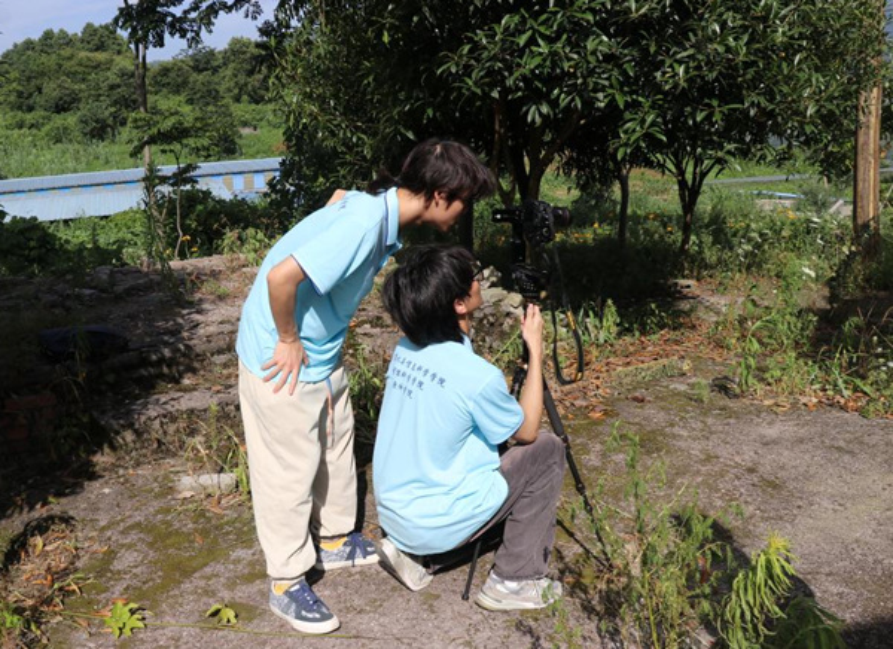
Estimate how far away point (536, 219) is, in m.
3.391
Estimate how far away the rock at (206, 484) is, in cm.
409.0
